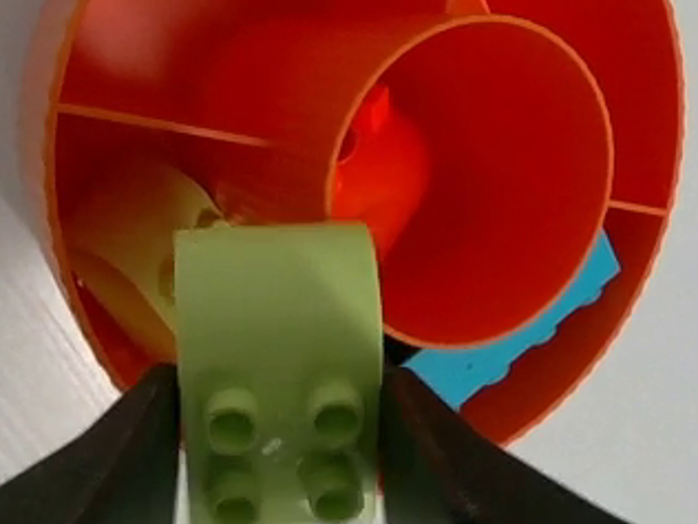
Q: The spot at [69, 292] is it farther from camera than the spot at [129, 219]?
[1] Yes [2] No
A: [2] No
Q: Depth estimate for the spot at [352, 166], please.
[1] 43.5cm [2] 20.5cm [3] 92.0cm
A: [2] 20.5cm
Q: the depth at the spot at [40, 142]?
[1] 10.5cm [2] 15.0cm [3] 7.3cm
A: [2] 15.0cm
